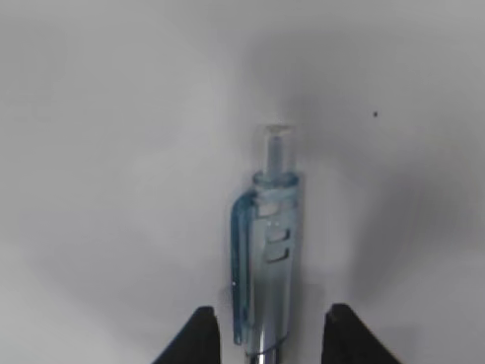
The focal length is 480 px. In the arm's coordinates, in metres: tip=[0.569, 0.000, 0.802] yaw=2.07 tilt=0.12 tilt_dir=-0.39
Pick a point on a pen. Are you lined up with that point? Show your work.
Pen: at (269, 326)
Going straight down, the gripper lands at: (268, 317)
Error right in the picture ≈ 0.001 m
Error up in the picture ≈ -0.003 m
Picture right, in the arm's axes = (cos(yaw), sin(yaw)) = (cos(2.07), sin(2.07)) = (-0.479, 0.878)
Picture up, in the arm's axes = (-sin(yaw), cos(yaw)) = (-0.878, -0.479)
Move = error right × picture right + error up × picture up = 0.001 × (-0.479, 0.878) + (-0.003) × (-0.878, -0.479) = (0.002, 0.002) m
Goal = tip + move = (0.569, 0.000) + (0.002, 0.002) = (0.571, 0.002) m
Length of the move = √(0.002² + 0.002²) = 0.003 m
Lined up (within 0.02 m)? 0.003 < 0.02, so yes
